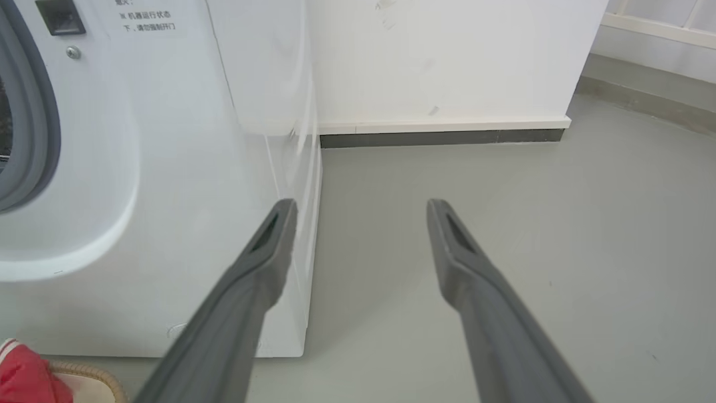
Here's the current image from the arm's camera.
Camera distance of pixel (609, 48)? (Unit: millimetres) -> 1256
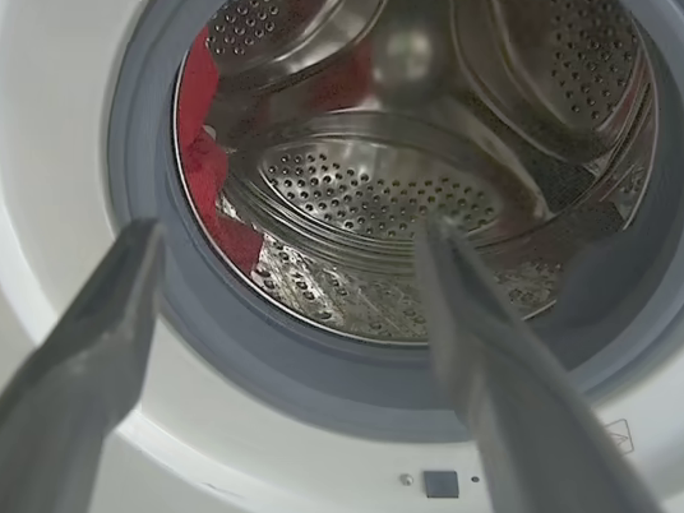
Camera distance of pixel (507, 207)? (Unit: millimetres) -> 763
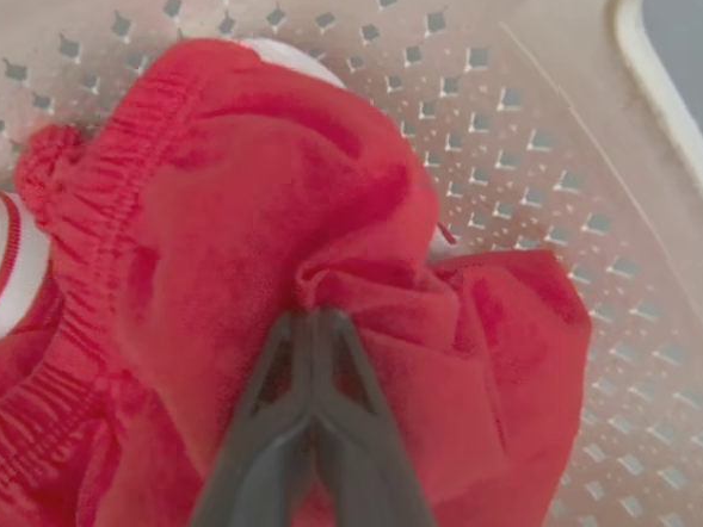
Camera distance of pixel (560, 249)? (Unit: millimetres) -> 190
